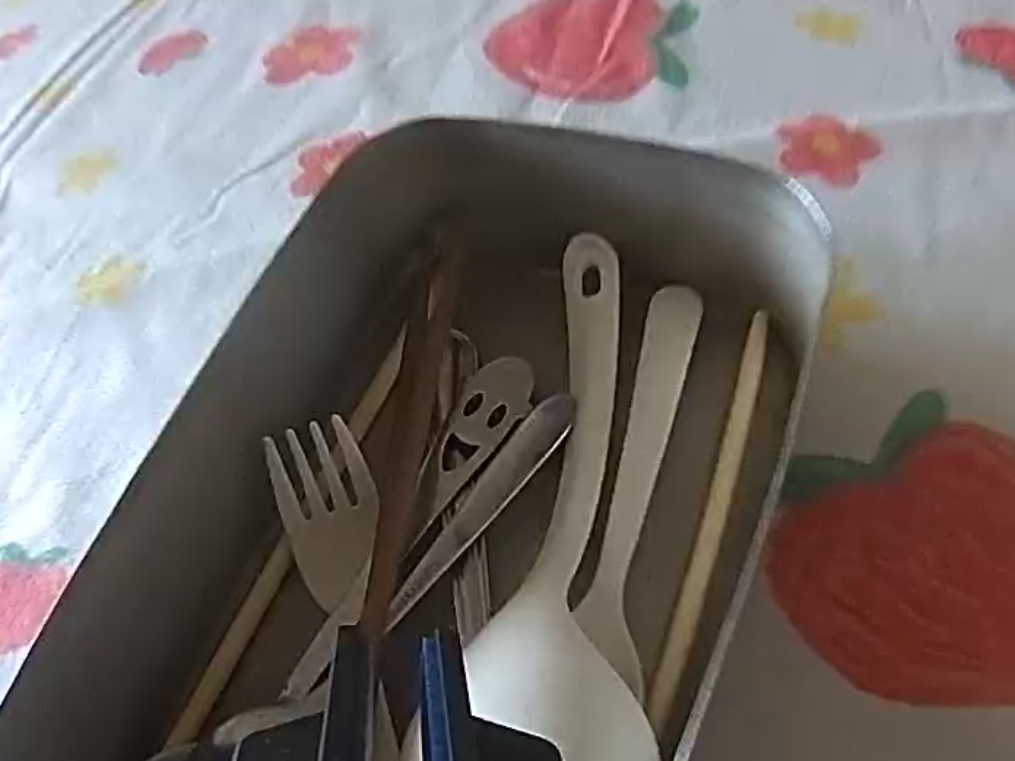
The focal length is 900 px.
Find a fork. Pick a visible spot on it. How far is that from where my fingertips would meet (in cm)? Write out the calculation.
Where the fingertips would meet: at (401, 686), depth: about 12.9 cm
Fork: at (329, 503), depth: about 21.7 cm
Forward = object depth - fingertip depth = 21.7 - 12.9 = 8.8 cm
Right of the fingertips: about -1.7 cm
Down from the fingertips: about -2.1 cm
Distance = sqrt(forward^2 + right^2 + down^2) = sqrt(8.8^2 + (-1.7)^2 + (-2.1)^2) = 9.2 cm
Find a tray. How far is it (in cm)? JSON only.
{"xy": [151, 596], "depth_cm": 19.2}
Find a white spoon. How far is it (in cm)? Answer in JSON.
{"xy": [671, 332], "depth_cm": 22.4}
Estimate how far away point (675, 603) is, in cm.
19.3
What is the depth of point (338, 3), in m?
0.372
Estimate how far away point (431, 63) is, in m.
0.327
